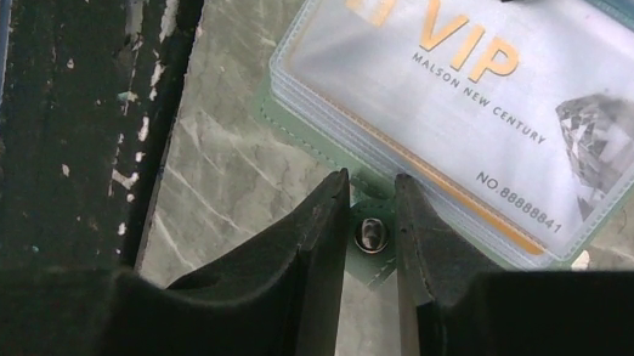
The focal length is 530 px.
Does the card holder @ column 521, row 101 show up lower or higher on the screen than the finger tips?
higher
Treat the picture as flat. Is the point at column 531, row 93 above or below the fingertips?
above
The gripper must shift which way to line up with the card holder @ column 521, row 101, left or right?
right
